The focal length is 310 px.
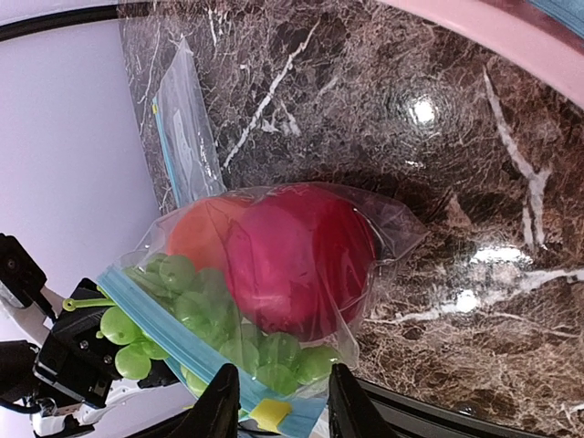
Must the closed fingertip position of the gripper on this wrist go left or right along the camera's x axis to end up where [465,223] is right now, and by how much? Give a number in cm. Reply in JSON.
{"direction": "right", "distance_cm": 8.0}

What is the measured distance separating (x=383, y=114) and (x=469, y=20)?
0.203ft

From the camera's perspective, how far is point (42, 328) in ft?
0.60

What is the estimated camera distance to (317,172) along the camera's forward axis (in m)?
0.19

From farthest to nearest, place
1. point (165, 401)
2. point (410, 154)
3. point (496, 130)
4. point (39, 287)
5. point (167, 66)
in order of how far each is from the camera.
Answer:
point (165, 401) > point (167, 66) > point (39, 287) > point (410, 154) > point (496, 130)

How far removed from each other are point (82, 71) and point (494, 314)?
819mm

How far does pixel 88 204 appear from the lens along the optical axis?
0.57 metres

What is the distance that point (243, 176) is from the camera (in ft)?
0.89

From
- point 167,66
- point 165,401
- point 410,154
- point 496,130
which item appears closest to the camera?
point 496,130

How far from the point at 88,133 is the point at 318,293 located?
66.4 cm

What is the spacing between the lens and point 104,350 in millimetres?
189

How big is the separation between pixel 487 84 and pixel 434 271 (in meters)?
0.09

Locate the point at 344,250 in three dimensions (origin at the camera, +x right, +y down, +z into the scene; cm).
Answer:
(2.7, 1.4, 13.8)

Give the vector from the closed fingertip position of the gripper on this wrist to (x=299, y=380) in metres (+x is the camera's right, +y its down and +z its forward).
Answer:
(0.006, 0.010, 0.017)

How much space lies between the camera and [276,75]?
0.639ft

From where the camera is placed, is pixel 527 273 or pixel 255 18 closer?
pixel 527 273

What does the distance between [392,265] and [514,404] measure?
0.351 ft

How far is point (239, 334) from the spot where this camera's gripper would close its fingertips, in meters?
0.03

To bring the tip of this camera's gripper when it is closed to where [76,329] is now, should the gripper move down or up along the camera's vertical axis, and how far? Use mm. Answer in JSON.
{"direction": "down", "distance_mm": 23}

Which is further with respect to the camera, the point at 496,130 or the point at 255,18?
the point at 255,18

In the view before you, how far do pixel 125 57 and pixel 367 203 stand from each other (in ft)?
2.14

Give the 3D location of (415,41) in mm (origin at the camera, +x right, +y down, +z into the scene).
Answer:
(57, -77, 112)

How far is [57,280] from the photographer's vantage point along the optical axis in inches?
20.35

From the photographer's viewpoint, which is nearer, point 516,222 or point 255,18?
point 516,222

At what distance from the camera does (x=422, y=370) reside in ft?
0.54

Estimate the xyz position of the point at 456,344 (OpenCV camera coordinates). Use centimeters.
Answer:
(9.2, 6.6, 13.9)

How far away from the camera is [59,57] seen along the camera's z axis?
0.53 meters
